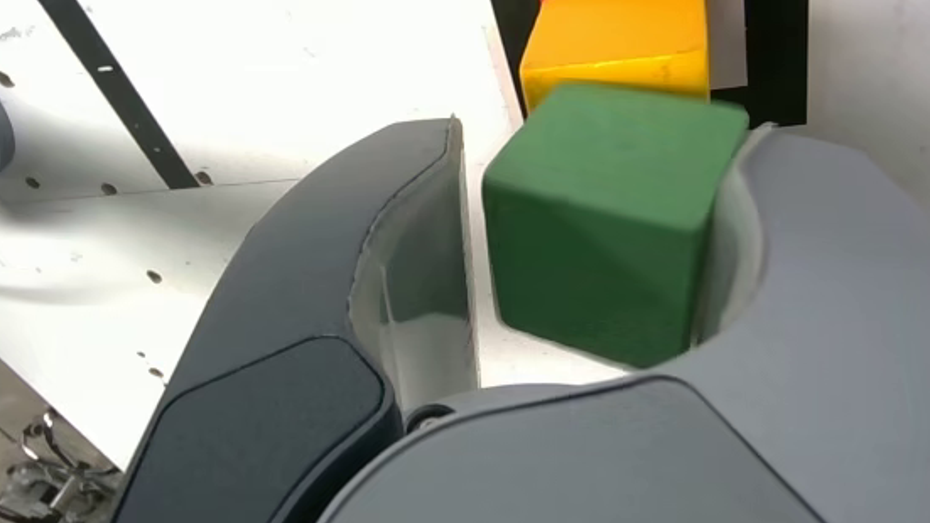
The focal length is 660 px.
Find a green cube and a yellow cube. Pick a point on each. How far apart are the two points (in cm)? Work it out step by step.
Green cube: pixel (601, 189), depth ≈ 11.2 cm
Yellow cube: pixel (638, 34), depth ≈ 14.8 cm
Offset in the image plane ≈ 3.9 cm
Depth offset = 14.8 - 11.2 = 3.6 cm
Total distance = sqrt(offset in the image plane^2 + depth offset^2) = sqrt(3.9^2 + 3.6^2) = 5.3 cm
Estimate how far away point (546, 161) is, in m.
0.120
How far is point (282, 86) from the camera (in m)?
0.270
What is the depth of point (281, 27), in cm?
25.2
